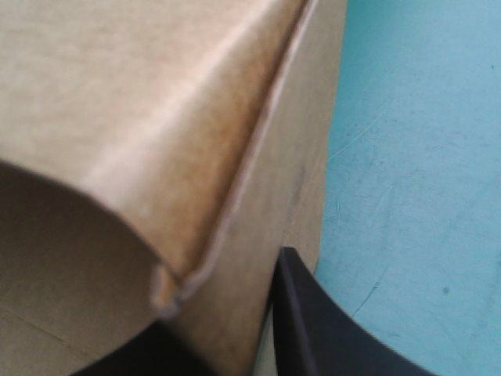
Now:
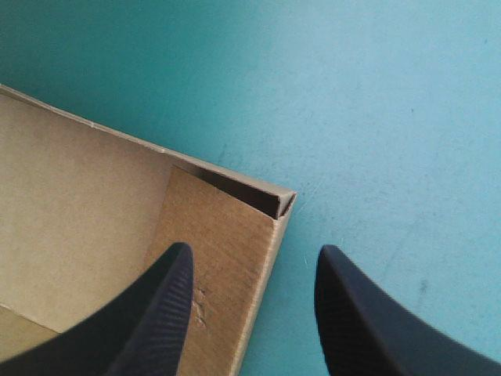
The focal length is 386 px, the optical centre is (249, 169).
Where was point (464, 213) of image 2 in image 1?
out of view
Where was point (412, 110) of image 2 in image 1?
[492, 64]
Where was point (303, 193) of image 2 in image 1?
[348, 134]
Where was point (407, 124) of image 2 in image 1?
[485, 77]
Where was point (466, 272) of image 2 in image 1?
out of view
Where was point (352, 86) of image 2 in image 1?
[421, 39]
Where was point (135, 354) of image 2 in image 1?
on the gripper
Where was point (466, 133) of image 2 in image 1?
out of view
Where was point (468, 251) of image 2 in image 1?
out of view
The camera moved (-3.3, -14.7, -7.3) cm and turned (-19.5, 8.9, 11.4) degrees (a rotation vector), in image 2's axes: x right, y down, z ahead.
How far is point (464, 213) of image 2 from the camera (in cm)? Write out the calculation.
Same point in image 1: out of view, so can't triangulate
Depth by eye ≈ 31.7 cm
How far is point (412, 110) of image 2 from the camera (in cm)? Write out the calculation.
Same point in image 1: (492, 64)
Lens distortion: small
Without the rotation = (492, 64) rotated by (19.5, -8.9, -11.4) degrees = (410, -129)
Parallax in y = -129 - 110 = -239 px
Pixels from centre = -129 - 169 = -298 px
Depth = (focal length · move down - pixels from centre · move ahead) / parallax = (386 · (-14.7) - (-298) · (-7.3)) / (-239) = (-5674.2 - 2175.4) / (-239) = -7849.6 / (-239) = 32.8 cm
